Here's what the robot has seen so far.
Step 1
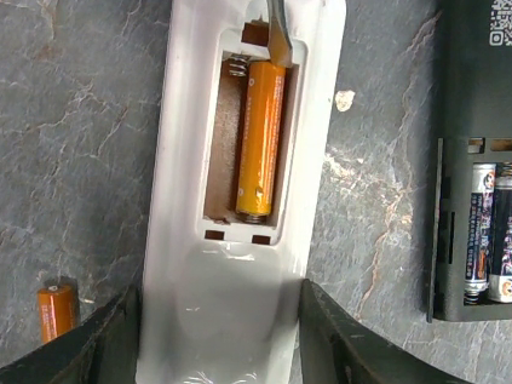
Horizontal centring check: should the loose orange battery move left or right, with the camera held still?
right
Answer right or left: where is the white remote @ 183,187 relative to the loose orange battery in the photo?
right
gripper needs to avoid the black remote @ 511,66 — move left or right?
left
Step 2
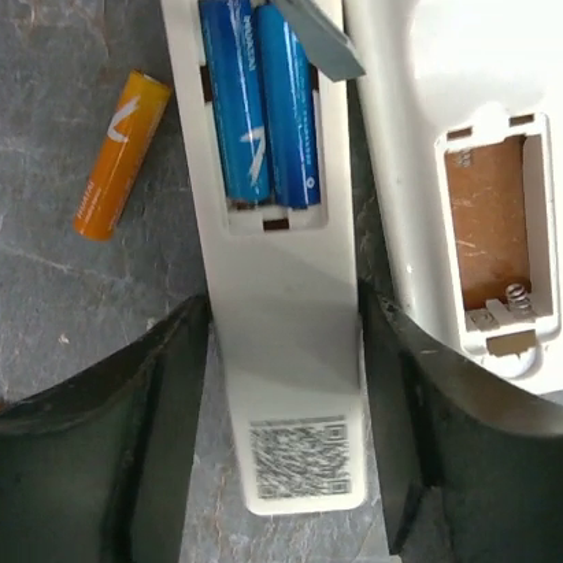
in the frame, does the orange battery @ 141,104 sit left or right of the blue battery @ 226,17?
left
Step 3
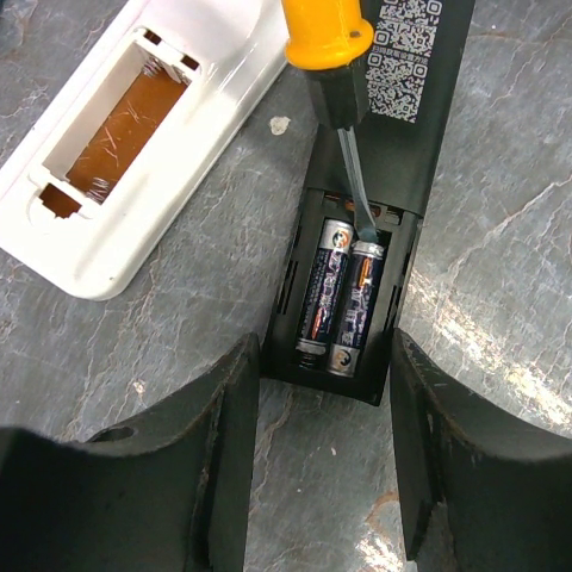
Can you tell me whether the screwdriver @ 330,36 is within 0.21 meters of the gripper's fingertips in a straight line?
yes
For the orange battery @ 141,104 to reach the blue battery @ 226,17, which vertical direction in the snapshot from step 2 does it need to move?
up
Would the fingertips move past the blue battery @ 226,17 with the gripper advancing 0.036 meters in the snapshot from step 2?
yes
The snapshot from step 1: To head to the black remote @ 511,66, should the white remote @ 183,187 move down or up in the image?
up
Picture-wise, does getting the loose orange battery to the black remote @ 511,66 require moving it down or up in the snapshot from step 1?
up
